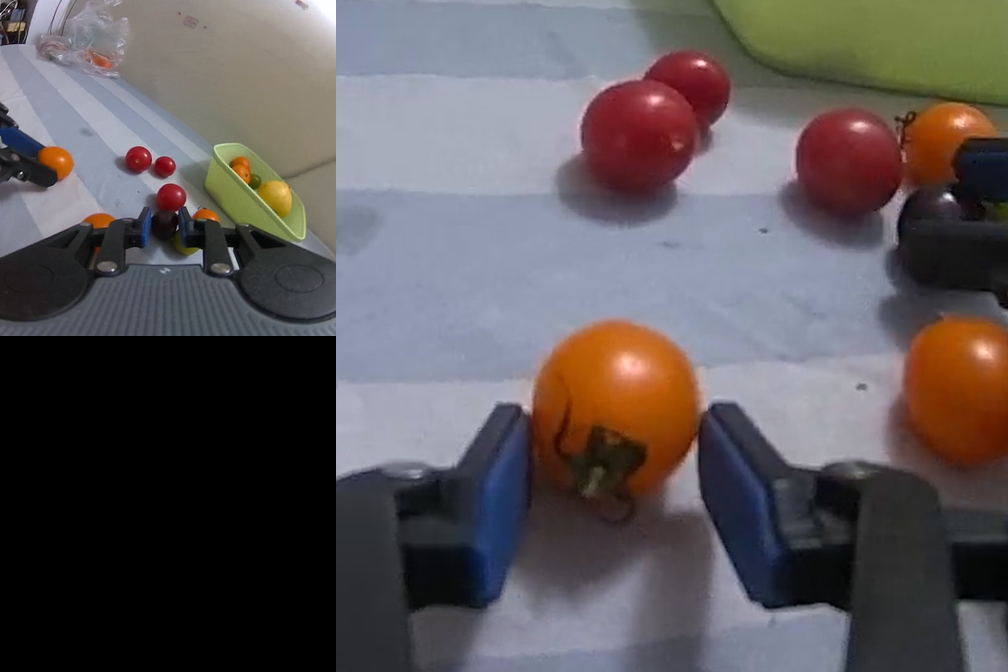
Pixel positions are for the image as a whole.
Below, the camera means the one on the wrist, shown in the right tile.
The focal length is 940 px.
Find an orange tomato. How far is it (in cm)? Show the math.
Position in the image: (615, 409)
Edge pixels: (572, 492), (654, 331)
Size in pixels = √((654 - 572)² + (492 - 331)²) = 181 px
True size ≈ 3.1 cm
Depth = focal length · true size / size in pixels = 940 · 3.1 / 181 = 16.1 cm
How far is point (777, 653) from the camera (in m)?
0.15
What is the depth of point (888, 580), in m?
0.08
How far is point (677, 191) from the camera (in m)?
0.26
